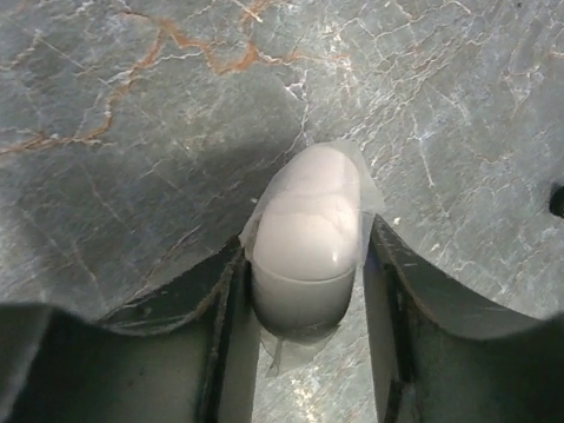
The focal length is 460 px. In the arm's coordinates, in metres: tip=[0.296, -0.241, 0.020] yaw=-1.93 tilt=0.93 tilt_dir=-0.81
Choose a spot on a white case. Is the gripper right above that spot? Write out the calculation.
White case: pixel (307, 207)
Spot straight below the gripper: (296, 219)
Gap right in the image ~ -0.019 m (measured parallel to the ground, though from here the point appears right of the landing spot)
Gap up in the image ~ 0.011 m
Image right, in the arm's axes = (cos(yaw), sin(yaw)) = (cos(-1.93), sin(-1.93)) = (-0.352, -0.936)
Image up, in the arm's axes = (-sin(yaw), cos(yaw)) = (0.936, -0.352)
Move = gap right * image right + gap up * image up = -0.019 * (-0.352, -0.936) + 0.011 * (0.936, -0.352) = (0.017, 0.014) m
Goal = tip + move = (0.296, -0.241) + (0.017, 0.014) = (0.313, -0.227) m
Length of the move = sqrt(0.017**2 + 0.014**2) = 0.022 m
Lined up (within 0.02 m)? 0.022 >= 0.02, so no
